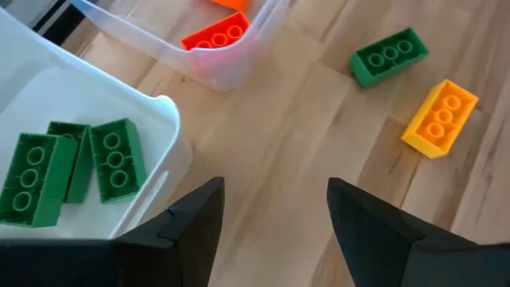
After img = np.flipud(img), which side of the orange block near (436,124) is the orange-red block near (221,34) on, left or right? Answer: left
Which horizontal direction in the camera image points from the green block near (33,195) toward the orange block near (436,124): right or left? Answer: right
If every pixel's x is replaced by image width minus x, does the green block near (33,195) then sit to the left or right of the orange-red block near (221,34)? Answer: right
